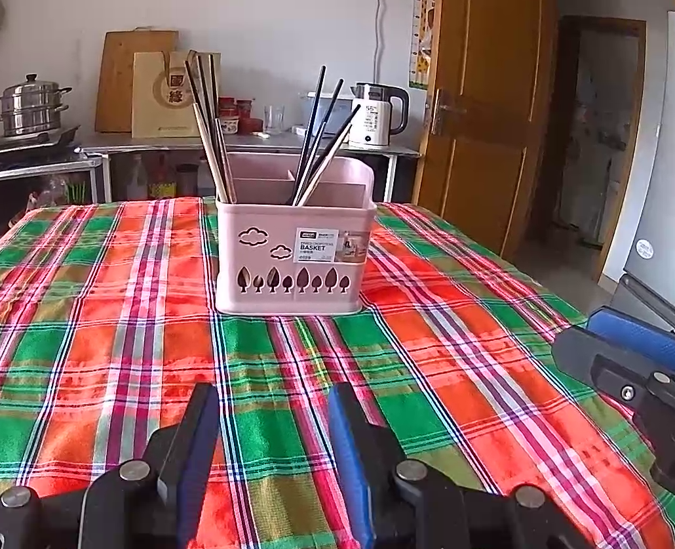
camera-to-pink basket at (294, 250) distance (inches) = 14.3
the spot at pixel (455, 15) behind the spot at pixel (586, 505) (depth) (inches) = 41.5
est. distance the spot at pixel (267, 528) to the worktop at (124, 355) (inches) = 7.3
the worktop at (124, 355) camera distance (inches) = 11.4
